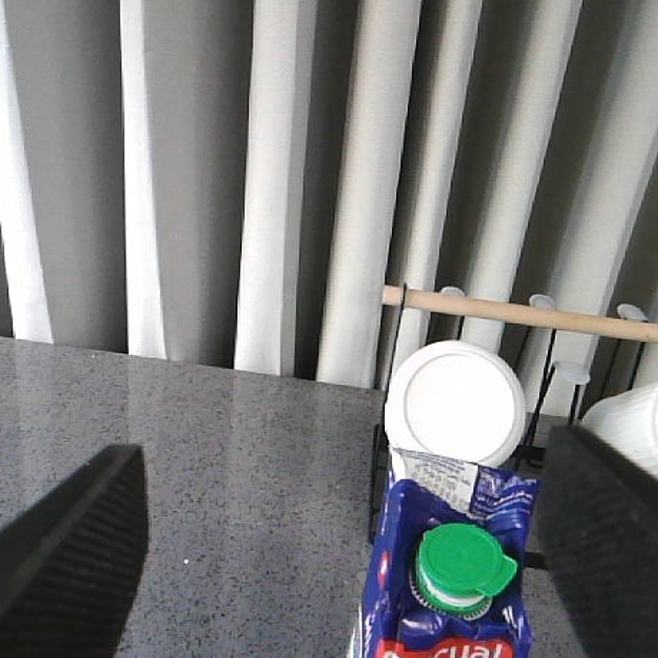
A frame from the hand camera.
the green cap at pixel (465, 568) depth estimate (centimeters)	24.8
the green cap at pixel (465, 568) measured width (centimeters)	3.2
